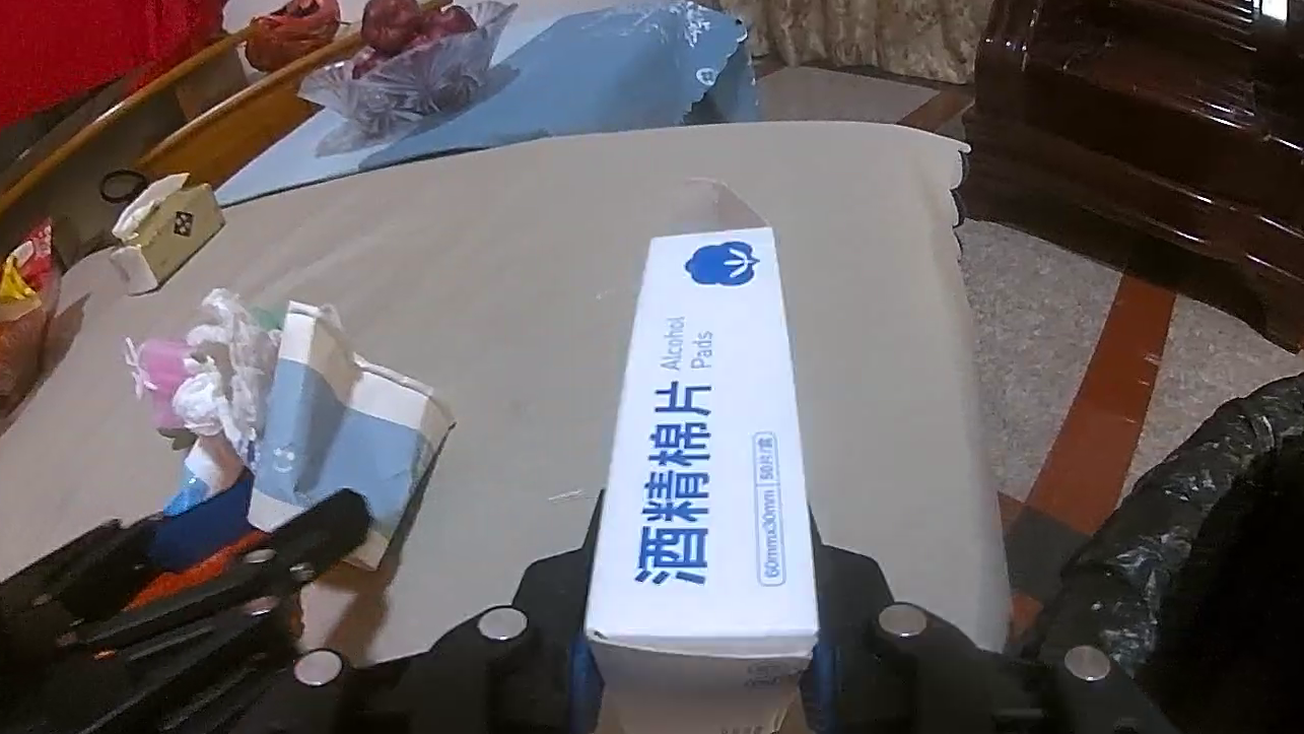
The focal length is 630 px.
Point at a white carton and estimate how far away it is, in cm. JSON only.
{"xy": [701, 603], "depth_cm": 7.9}
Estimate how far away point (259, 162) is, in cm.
67.8
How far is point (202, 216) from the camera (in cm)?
48.7
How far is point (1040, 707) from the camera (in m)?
0.062
